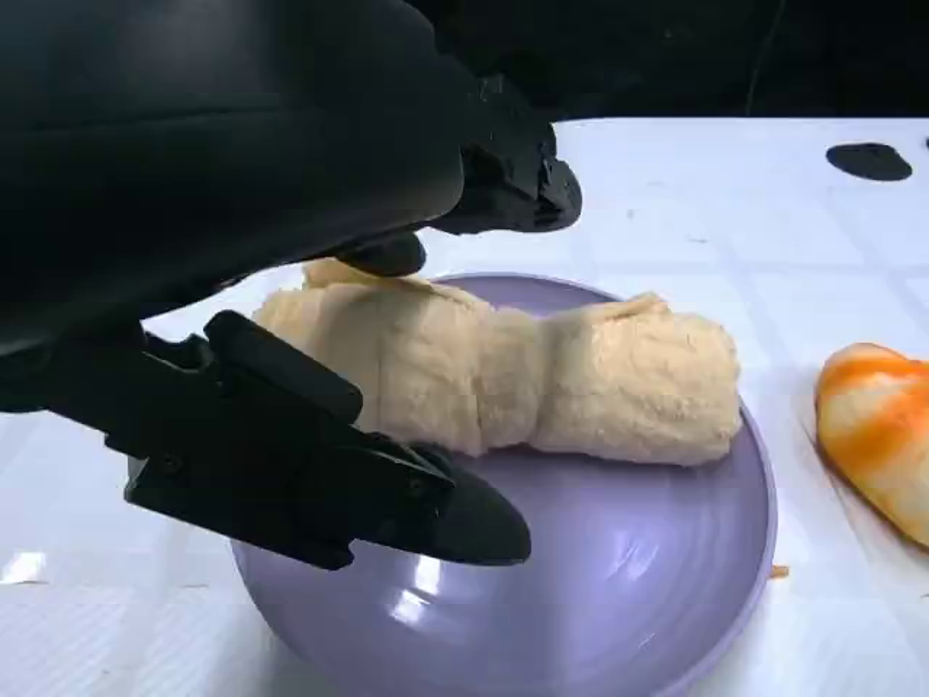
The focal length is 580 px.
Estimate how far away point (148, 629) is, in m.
0.192
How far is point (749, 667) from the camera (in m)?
0.180
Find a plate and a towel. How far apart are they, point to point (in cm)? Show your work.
Plate: pixel (624, 583), depth ≈ 19.6 cm
Towel: pixel (581, 384), depth ≈ 19.8 cm
Offset in the image plane ≈ 7.0 cm
Depth offset = 19.8 - 19.6 = 0.2 cm
Straight-line distance = sqrt(offset in the image plane^2 + depth offset^2) = sqrt(7.0^2 + 0.2^2) = 7.0 cm
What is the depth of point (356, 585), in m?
0.194
